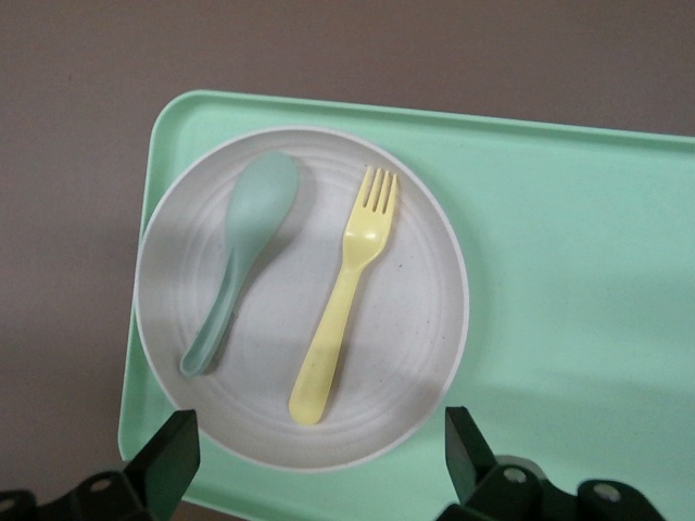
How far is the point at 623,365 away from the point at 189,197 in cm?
26.6

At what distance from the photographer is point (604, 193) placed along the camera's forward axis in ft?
0.745

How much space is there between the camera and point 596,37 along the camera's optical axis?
227mm

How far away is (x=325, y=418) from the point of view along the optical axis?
0.256 metres

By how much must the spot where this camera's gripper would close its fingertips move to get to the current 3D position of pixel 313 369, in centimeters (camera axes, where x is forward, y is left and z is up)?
(8.6, 1.1, -0.4)

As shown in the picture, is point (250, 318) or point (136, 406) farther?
point (136, 406)

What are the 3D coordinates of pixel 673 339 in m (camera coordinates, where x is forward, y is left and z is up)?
(0.223, -0.174, -0.041)

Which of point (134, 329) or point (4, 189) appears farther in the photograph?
point (4, 189)

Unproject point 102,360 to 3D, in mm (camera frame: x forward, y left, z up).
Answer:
(299, 177, -71)

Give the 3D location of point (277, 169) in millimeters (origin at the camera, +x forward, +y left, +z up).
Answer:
(236, 41, 52)

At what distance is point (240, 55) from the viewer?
26.8cm

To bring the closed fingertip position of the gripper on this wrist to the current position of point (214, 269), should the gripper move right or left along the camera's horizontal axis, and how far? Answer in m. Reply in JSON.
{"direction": "left", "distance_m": 0.075}

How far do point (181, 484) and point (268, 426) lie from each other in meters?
0.133

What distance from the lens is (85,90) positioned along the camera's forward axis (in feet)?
0.959

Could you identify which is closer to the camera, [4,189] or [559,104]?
[559,104]

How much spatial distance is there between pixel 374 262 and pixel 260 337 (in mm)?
86

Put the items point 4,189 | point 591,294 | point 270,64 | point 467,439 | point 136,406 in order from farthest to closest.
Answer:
point 4,189 > point 136,406 > point 270,64 > point 591,294 > point 467,439

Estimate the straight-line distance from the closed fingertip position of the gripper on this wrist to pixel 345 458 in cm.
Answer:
9.4

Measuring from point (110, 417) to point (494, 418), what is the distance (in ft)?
0.866

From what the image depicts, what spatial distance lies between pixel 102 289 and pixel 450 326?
0.788 ft

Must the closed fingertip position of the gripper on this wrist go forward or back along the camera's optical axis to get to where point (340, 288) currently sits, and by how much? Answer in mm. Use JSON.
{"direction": "forward", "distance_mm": 79}

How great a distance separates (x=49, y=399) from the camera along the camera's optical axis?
12.21 inches

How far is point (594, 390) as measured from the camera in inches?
9.15

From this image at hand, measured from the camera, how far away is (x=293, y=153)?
0.244 metres

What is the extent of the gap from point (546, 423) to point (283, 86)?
25.6 centimetres

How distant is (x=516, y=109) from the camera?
23.6 cm

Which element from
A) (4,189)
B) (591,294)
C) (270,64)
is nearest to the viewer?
(591,294)
